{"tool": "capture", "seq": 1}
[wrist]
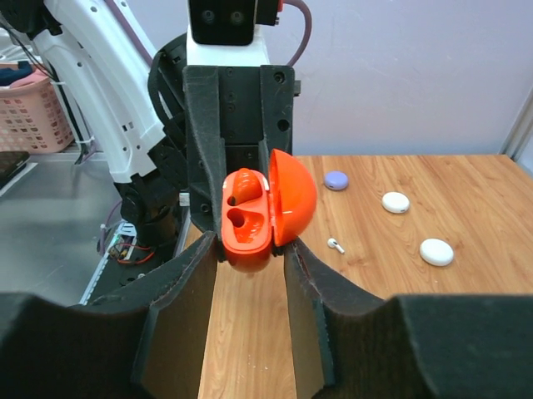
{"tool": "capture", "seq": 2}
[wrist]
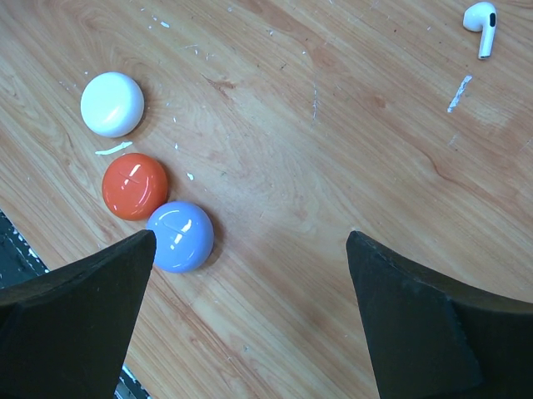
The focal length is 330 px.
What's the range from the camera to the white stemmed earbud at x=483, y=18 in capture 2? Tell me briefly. That's 192 millimetres.
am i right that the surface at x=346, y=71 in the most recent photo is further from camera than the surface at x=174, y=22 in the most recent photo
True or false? False
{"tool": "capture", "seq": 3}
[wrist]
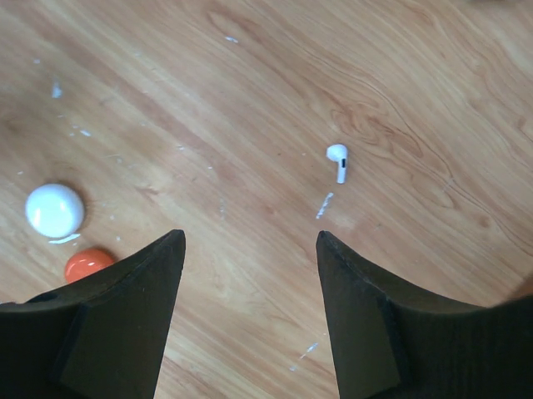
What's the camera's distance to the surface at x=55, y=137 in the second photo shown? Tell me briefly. Estimated at 271 millimetres.
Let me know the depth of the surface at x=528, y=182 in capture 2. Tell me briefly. Estimated at 189 millimetres.
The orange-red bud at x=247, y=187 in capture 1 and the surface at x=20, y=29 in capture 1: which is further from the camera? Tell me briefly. Looks like the surface at x=20, y=29 in capture 1.
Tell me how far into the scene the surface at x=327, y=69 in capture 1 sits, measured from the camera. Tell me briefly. Roughly 676 millimetres.
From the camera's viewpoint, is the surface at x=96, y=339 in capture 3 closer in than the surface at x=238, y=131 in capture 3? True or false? True
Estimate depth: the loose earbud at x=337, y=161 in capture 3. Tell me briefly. Its depth is about 266 millimetres.
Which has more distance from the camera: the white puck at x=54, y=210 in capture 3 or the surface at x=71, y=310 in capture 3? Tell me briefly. The white puck at x=54, y=210 in capture 3 is further.
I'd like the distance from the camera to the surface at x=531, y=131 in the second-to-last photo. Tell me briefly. 191 millimetres.
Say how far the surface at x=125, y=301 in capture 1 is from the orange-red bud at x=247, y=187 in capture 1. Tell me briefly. Estimated: 79 millimetres.
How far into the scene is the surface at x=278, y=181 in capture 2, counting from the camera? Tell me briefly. Maybe 223 millimetres.
